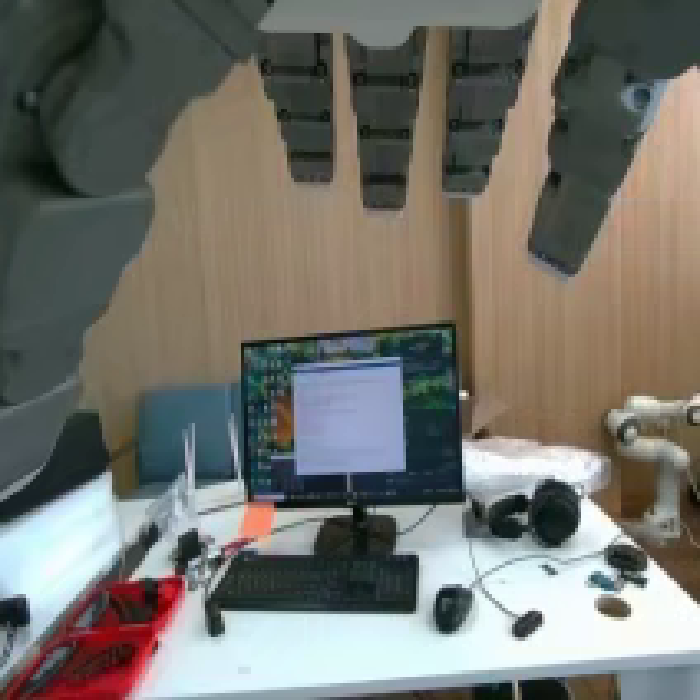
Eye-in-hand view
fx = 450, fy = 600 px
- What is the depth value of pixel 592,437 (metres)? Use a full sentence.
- Relative to the camera, pixel 592,437 sits at a depth of 2.56 m.
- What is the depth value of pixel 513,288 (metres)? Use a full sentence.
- Relative to the camera, pixel 513,288 sits at a depth of 2.50 m.
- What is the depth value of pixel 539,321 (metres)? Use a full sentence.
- Relative to the camera, pixel 539,321 sits at a depth of 2.52 m.
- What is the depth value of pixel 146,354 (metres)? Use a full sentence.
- Relative to the camera, pixel 146,354 sits at a depth of 2.77 m.
